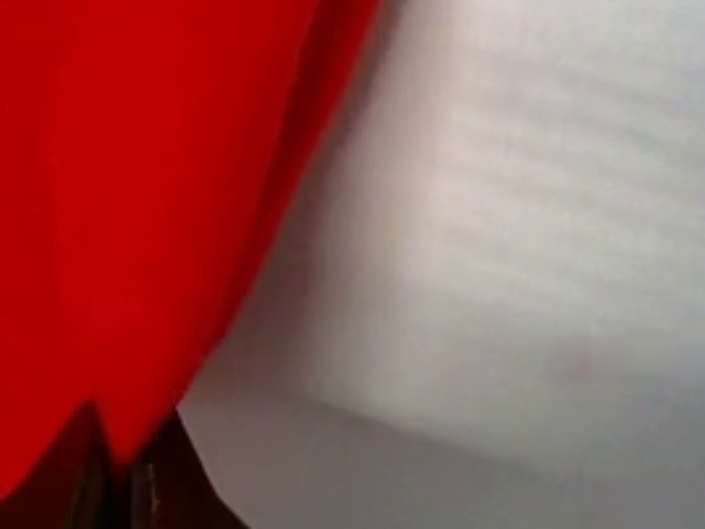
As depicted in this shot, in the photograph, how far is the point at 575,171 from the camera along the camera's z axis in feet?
0.432

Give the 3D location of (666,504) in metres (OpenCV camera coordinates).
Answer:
(0.039, 0.031, 0.137)

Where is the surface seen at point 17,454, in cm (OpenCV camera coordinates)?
(-5.9, 3.4, 17.5)

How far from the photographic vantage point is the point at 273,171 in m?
0.143

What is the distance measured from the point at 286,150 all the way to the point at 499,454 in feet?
0.167

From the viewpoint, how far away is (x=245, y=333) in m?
0.158

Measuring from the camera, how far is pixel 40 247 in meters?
0.163

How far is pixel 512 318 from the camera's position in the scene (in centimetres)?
14.0

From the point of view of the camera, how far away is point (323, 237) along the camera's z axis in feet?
0.486

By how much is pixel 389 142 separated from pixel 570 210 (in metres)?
0.025

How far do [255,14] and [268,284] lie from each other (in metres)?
0.041

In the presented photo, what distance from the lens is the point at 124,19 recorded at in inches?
5.64

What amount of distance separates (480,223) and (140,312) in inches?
1.97

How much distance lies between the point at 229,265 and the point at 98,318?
26 mm

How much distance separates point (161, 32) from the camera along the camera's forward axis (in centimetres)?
14.0

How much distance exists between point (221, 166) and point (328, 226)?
0.71 inches

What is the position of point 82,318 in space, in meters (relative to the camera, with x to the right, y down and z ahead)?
(-0.043, 0.009, 0.159)

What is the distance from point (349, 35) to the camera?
0.135 meters
